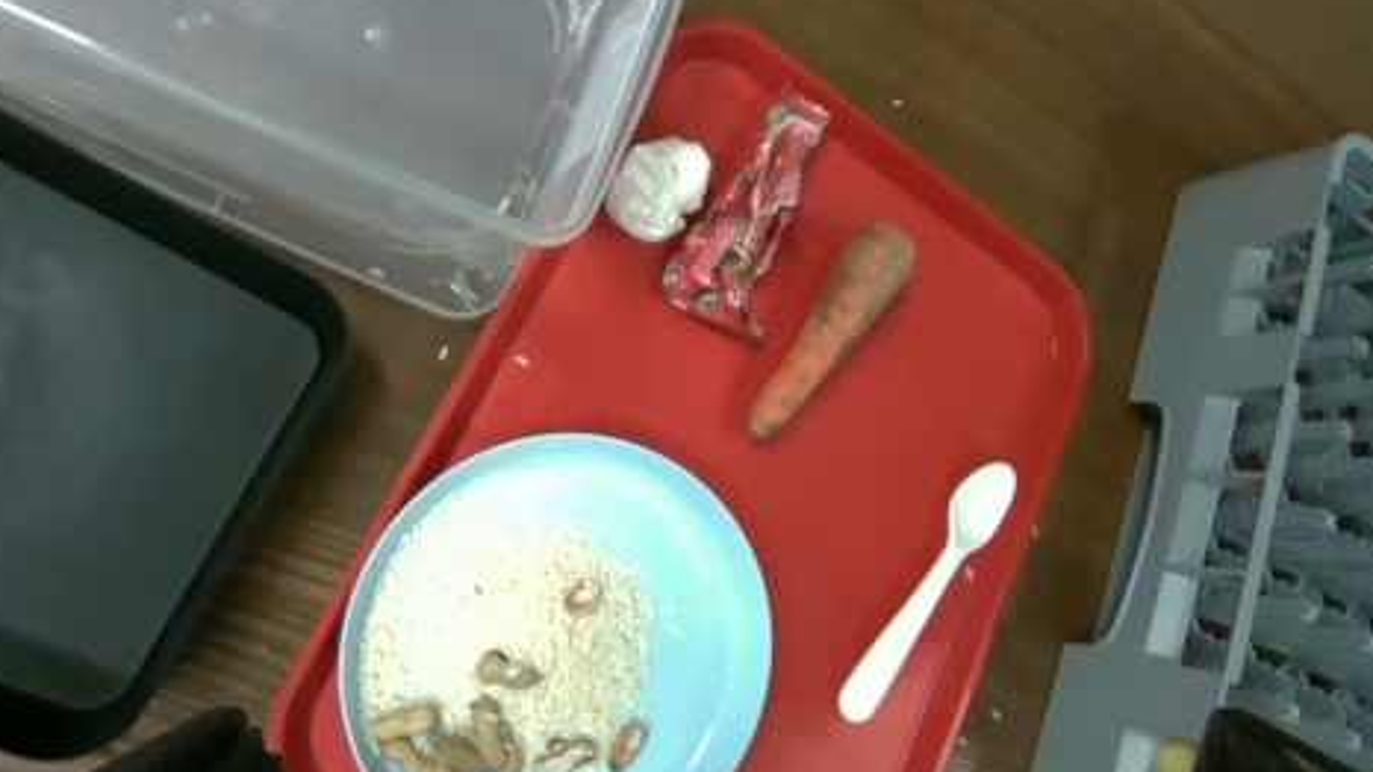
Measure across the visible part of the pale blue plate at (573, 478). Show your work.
Physical size ≈ 18.3 cm
Opposite edges: (340, 658), (770, 658)
Size in the image = 770 − 340 = 430 px
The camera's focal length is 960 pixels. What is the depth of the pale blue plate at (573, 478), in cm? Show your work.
Distance = focal length × physical size / size in the image = 960 × 18.3 / 430 = 40.9 cm
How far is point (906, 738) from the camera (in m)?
0.487
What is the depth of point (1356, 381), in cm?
58.8
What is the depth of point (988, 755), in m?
0.508
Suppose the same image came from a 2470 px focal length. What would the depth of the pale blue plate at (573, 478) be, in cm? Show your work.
Distance = focal length × physical size / size in the image = 2470 × 18.3 / 430 = 105.1 cm
